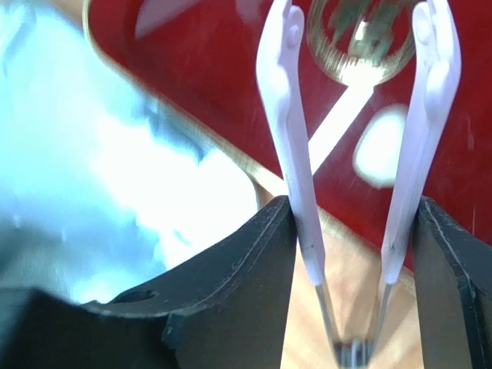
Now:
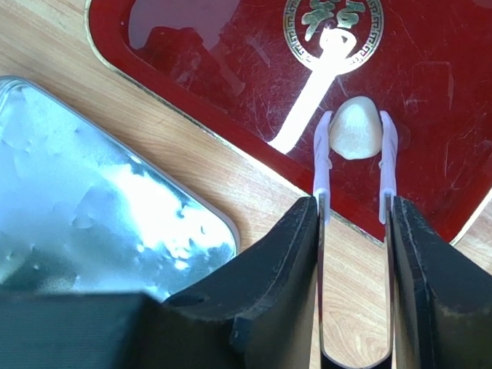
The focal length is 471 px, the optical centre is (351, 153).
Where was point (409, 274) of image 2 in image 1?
on the gripper
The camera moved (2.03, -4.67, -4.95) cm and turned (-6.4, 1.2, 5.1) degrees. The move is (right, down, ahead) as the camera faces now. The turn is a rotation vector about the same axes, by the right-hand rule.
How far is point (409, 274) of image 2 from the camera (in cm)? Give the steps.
In image 1: it moves with the camera, so can't triangulate
Estimated depth ≈ 8.6 cm
